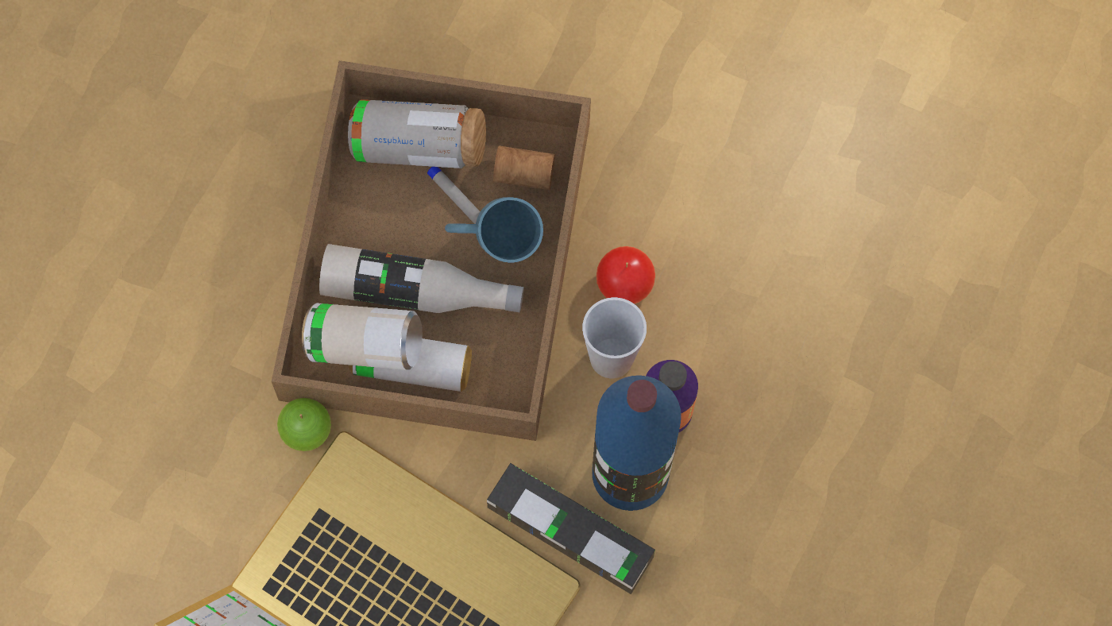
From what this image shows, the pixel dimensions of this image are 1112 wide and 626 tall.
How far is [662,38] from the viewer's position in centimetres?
275.0

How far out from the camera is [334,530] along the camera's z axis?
2.535 meters

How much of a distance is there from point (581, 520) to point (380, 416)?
268 millimetres

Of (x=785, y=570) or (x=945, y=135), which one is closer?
(x=785, y=570)

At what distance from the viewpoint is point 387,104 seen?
2.639 meters

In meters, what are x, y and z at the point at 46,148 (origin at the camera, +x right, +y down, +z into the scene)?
(-0.609, -0.196, 2.697)

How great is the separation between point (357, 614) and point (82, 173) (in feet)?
2.080

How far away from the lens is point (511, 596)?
8.244 ft

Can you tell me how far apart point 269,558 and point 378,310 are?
30.4 cm

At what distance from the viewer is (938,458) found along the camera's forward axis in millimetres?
2580

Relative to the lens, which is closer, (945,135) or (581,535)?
(581,535)

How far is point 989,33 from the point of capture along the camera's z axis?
2755 millimetres

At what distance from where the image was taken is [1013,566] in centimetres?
254.0

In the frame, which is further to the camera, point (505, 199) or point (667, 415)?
point (505, 199)

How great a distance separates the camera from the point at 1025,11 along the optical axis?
2765mm

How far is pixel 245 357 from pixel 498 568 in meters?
0.387

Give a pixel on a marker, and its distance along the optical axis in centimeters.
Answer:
(454, 193), 266.3 centimeters

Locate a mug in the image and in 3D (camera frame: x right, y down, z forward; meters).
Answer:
(506, 229), at (-0.058, -0.098, 2.646)

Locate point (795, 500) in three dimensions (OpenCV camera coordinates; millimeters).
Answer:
(272, 213, 2563)
